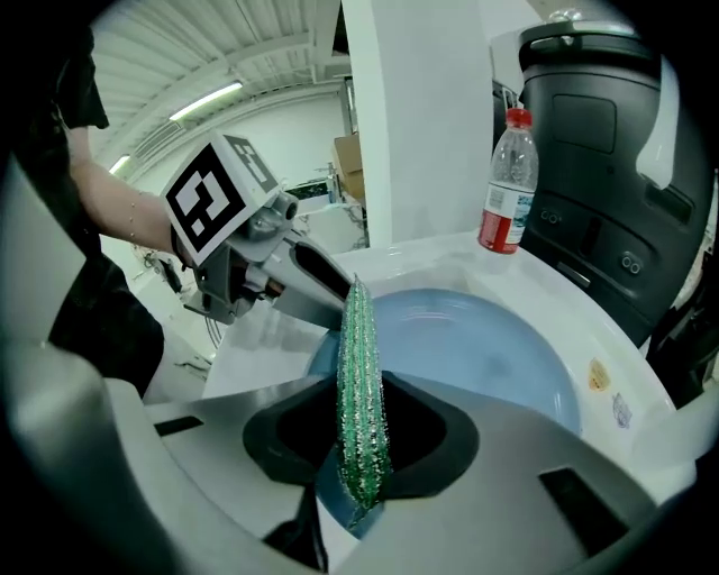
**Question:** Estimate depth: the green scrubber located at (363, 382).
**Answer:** approximately 0.080 m

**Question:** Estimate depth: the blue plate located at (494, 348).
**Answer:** approximately 0.155 m

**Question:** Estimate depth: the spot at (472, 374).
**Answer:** approximately 0.146 m

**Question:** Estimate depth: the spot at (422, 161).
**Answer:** approximately 0.254 m

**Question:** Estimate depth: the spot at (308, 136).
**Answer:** approximately 2.469 m

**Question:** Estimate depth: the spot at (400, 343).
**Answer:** approximately 0.184 m

